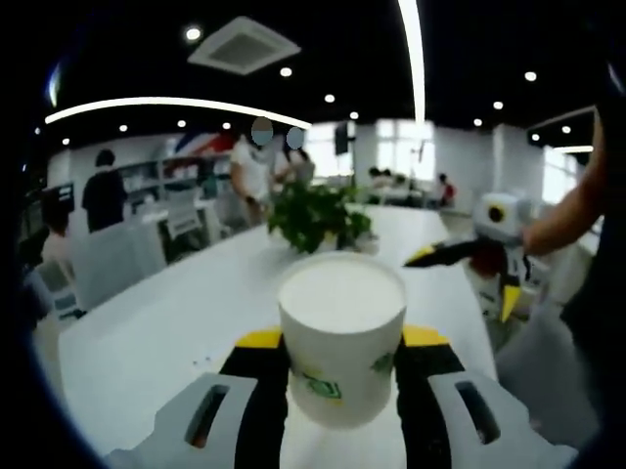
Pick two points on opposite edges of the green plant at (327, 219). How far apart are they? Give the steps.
Physical size ≈ 37.3 cm
Edge pixels: (269, 214), (371, 224)
Size in pixels = √((371 − 269)² + (224 − 214)²) = 102 px
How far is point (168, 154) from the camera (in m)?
3.512
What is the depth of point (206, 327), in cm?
43.0
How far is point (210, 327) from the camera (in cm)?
43.2
